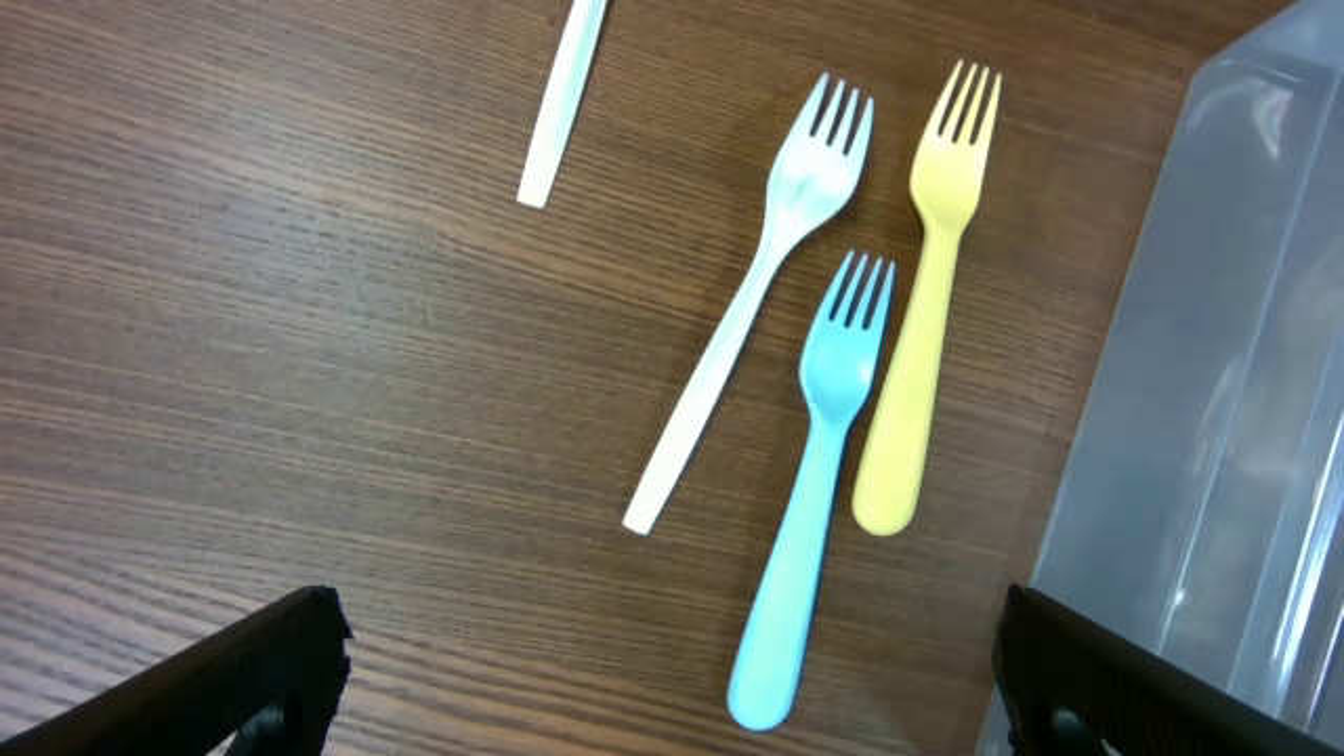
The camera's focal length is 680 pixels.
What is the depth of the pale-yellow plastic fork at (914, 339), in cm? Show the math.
Real size ≈ 16.7 cm
Edge pixels: (875, 534), (969, 67)
Apparent size = √((969 - 875)² + (534 - 67)²) = 476 px
Distance from the camera = focal length · real size / apparent size = 680 · 16.7 / 476 = 23.9 cm
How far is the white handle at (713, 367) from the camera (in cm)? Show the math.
Real size ≈ 10.4 cm
Edge pixels: (634, 531), (772, 247)
Apparent size = √((772 - 634)² + (531 - 247)²) = 316 px
Distance from the camera = focal length · real size / apparent size = 680 · 10.4 / 316 = 22.4 cm
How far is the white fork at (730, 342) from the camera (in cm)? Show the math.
Real size ≈ 16.6 cm
Edge pixels: (636, 532), (857, 90)
Apparent size = √((857 - 636)² + (532 - 90)²) = 494 px
Distance from the camera = focal length · real size / apparent size = 680 · 16.6 / 494 = 22.9 cm
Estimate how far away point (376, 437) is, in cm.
21.4
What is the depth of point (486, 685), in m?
0.22
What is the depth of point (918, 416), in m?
0.23
